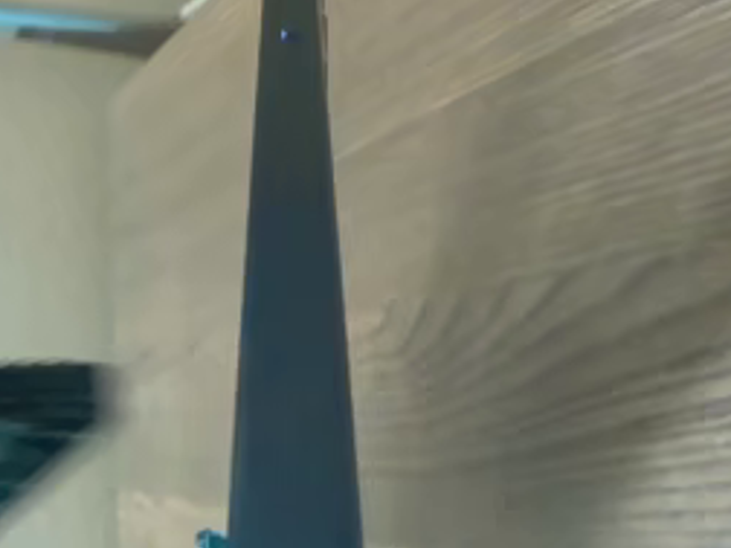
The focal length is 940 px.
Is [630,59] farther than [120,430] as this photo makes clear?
No

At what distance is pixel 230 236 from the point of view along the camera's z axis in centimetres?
65.8

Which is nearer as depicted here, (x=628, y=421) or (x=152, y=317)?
(x=628, y=421)

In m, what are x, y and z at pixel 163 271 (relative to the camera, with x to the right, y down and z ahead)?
(-0.166, -0.003, 0.766)

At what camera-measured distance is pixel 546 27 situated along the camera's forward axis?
0.389m

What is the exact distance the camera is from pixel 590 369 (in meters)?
0.367

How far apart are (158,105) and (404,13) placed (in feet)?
1.207

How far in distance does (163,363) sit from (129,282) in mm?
120

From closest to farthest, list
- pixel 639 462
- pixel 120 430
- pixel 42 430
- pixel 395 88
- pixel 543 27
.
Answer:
pixel 42 430 < pixel 639 462 < pixel 543 27 < pixel 395 88 < pixel 120 430

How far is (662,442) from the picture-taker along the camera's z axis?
13.24 inches

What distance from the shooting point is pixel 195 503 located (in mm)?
698

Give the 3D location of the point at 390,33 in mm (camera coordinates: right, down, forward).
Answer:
(12, -125, 486)

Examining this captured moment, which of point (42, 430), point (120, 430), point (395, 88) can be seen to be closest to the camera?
point (42, 430)

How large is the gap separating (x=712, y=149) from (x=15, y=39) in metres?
0.742

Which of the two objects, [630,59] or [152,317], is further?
[152,317]

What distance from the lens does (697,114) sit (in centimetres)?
32.6

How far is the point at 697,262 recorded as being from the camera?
325 mm

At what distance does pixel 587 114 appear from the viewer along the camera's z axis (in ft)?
1.213

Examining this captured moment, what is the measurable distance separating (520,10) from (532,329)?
13.5 centimetres

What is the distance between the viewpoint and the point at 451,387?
43.9 centimetres

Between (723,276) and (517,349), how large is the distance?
0.344ft

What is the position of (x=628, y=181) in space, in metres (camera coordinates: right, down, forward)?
(0.097, -0.035, 0.352)

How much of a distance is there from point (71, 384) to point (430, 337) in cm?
27.8
